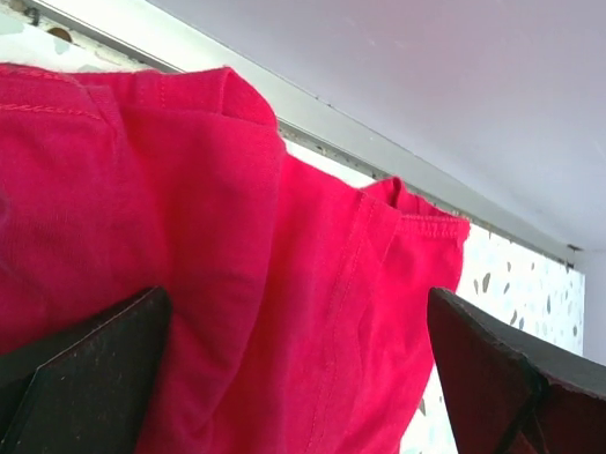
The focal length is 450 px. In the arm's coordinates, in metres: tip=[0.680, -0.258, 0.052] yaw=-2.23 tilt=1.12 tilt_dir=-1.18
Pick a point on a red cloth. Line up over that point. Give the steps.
Red cloth: at (131, 183)
Going straight down, the gripper lands at: (275, 296)
Offset right in the image ≈ -0.048 m
Offset up in the image ≈ 0.035 m
Image right, in the arm's axes = (cos(yaw), sin(yaw)) = (cos(-2.23), sin(-2.23)) = (-0.612, -0.790)
Image up, in the arm's axes = (-sin(yaw), cos(yaw)) = (0.790, -0.612)
Move = offset right × image right + offset up × image up = -0.048 × (-0.612, -0.790) + 0.035 × (0.790, -0.612) = (0.057, 0.017) m
Goal = tip + move = (0.680, -0.258) + (0.057, 0.017) = (0.737, -0.241) m
Distance to move = √(0.057² + 0.017²) = 0.059 m
Lined up before the move (within 0.02 m)? 0.059 ≥ 0.02, so no
